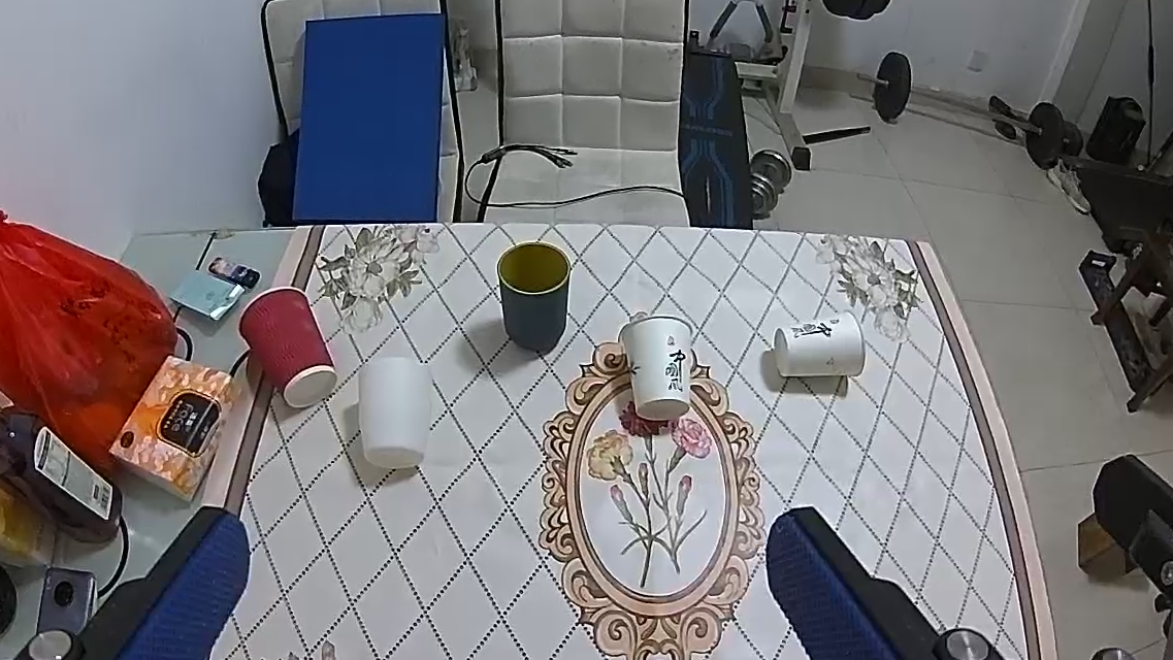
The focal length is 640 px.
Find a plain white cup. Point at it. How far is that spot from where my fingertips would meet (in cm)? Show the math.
Where the fingertips would meet: at (502, 490), depth ~ 13.1 cm
Plain white cup: at (393, 381), depth ~ 58.7 cm
Ahead = object depth - fingertip depth = 58.7 - 13.1 = 45.6 cm
Right of the fingertips ~ -10.2 cm
Down from the fingertips ~ 1.8 cm
Straight-line distance = sqrt(ahead**2 + right**2 + down**2) = sqrt(45.6**2 + (-10.2)**2 + 1.8**2) = 46.8 cm
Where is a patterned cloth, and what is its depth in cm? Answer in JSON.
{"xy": [445, 651], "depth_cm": 48.7}
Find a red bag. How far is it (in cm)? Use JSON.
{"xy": [72, 334], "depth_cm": 55.2}
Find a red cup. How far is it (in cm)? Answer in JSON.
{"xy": [279, 325], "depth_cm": 62.4}
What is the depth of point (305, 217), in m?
1.195
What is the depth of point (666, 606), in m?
0.501
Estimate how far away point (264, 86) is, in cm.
122.7
